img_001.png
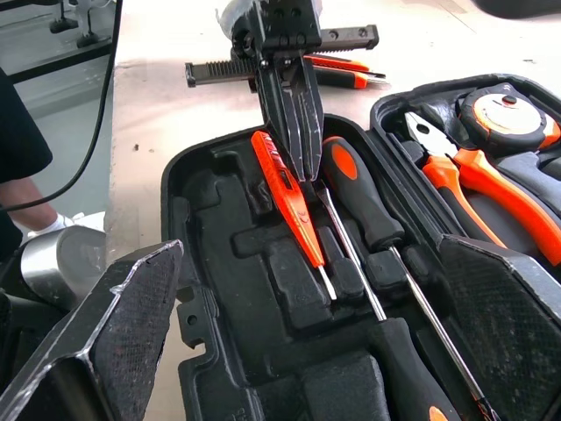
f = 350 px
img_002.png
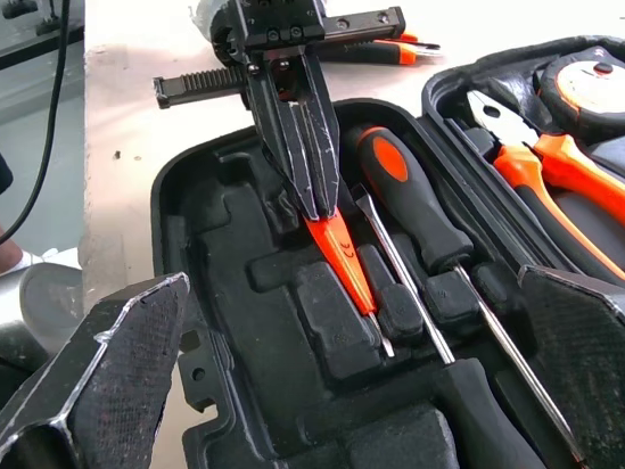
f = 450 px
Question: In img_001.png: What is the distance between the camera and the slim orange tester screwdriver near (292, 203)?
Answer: Roughly 19.4 cm.

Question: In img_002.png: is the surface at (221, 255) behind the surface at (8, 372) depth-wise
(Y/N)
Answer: N

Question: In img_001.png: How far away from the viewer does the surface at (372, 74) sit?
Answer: Its depth is about 29.5 cm.

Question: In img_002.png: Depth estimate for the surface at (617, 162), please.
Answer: 19.5 cm, roughly.

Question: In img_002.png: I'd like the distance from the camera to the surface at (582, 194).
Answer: Depth: 19.4 cm.

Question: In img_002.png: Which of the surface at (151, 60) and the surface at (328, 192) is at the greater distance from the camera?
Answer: That's the surface at (151, 60).

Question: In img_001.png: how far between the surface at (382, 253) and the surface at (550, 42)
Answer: ~28.9 cm

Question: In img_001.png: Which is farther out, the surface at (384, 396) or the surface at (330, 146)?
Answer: Farther: the surface at (330, 146)

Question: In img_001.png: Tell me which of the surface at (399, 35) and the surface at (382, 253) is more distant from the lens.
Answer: The surface at (399, 35) is the farther one.

